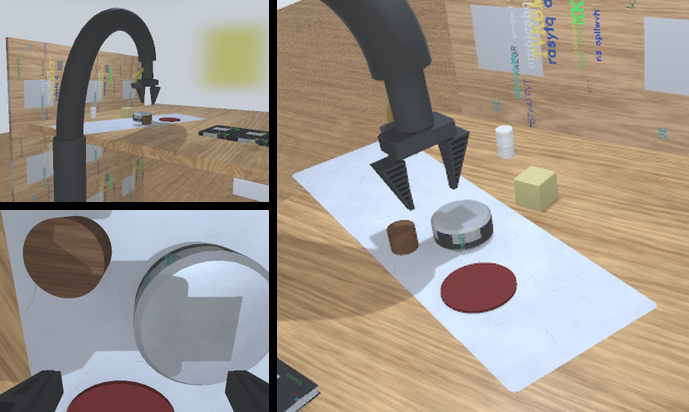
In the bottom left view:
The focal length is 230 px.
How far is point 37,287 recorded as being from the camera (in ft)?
0.510

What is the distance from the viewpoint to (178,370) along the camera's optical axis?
137mm

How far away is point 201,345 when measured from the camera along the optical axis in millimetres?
130

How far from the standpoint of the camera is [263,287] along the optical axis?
0.115 meters

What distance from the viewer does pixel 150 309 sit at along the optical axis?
0.399 feet

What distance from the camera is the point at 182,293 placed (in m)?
0.118

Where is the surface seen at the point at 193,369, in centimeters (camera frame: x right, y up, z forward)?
(3.5, -3.5, 13.7)

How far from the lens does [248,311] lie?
4.75 inches

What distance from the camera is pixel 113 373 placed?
0.599ft

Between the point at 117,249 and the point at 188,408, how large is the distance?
0.472ft

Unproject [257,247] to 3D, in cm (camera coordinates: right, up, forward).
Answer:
(7.8, 4.0, 14.1)

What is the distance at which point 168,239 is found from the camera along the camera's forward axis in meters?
0.140

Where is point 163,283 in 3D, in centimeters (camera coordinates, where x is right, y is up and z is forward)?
(1.5, 1.4, 11.6)
